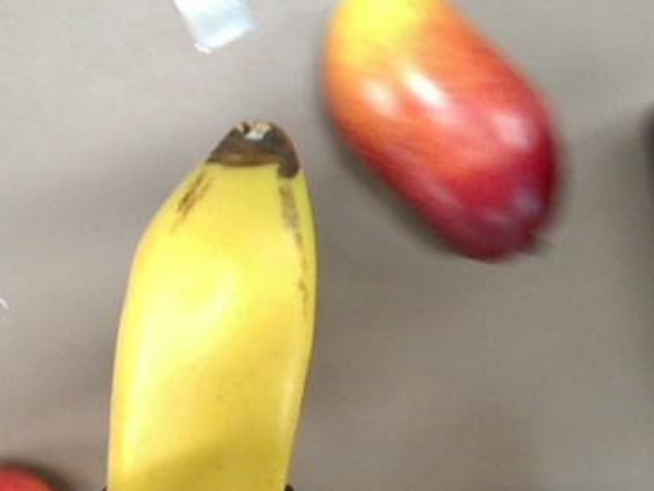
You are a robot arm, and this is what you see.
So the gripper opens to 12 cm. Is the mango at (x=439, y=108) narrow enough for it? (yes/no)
Yes
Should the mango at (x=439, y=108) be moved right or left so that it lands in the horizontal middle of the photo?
Left
